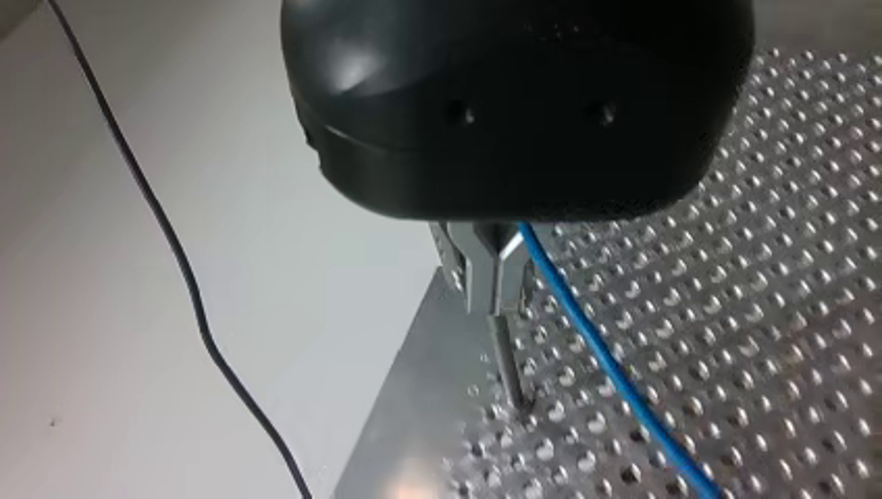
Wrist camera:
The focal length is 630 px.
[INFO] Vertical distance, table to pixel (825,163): 0 millimeters
